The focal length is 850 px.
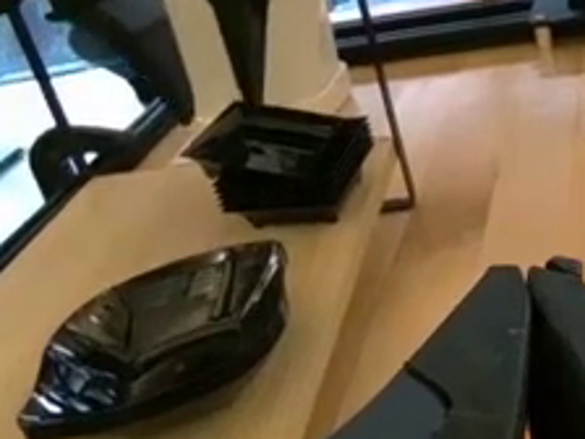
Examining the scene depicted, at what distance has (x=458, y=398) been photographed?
69 millimetres

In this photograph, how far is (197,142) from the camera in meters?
0.425

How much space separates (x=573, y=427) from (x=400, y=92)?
618 millimetres

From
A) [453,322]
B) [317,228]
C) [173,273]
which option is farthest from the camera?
[317,228]

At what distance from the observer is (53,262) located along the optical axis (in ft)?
1.645

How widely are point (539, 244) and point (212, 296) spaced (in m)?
0.191

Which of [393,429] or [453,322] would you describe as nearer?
[393,429]

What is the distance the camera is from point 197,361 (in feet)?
1.032

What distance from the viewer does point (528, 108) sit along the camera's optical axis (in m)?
0.588

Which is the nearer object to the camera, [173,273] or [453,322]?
[453,322]

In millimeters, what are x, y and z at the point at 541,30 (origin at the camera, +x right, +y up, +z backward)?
(205, 156, -668)

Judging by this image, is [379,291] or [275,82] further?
[275,82]

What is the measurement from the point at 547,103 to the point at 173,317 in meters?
0.357

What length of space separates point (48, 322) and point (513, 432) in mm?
405

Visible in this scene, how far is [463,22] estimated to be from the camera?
727mm

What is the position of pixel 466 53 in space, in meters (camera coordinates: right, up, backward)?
(0.152, 0.145, -0.718)

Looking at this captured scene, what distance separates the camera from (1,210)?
303.2cm

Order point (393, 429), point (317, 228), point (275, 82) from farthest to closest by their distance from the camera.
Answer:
point (275, 82), point (317, 228), point (393, 429)

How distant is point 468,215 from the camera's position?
0.484 metres

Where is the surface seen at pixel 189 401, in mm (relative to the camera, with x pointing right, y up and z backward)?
(-34, -63, -312)

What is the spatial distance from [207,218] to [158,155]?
200 millimetres

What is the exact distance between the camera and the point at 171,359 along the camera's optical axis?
1.041 feet

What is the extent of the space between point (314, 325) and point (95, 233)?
0.656 ft
